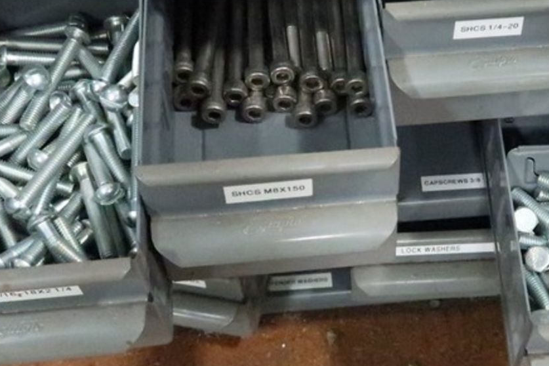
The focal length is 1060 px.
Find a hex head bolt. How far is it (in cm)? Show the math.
Location: (50, 163)
Edge pixels: (6, 245), (91, 115)
Span in pixels = √((91 - 6)² + (245 - 115)²) = 155 px
Physical span ≈ 8.2 cm
Distance = focal length × physical span / span in pixels = 1060 × 8.2 / 155 = 56.1 cm
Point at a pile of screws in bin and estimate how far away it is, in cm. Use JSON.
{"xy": [40, 147], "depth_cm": 57.1}
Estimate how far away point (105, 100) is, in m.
0.565
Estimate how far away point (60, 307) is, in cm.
48.0
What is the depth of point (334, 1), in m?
0.582
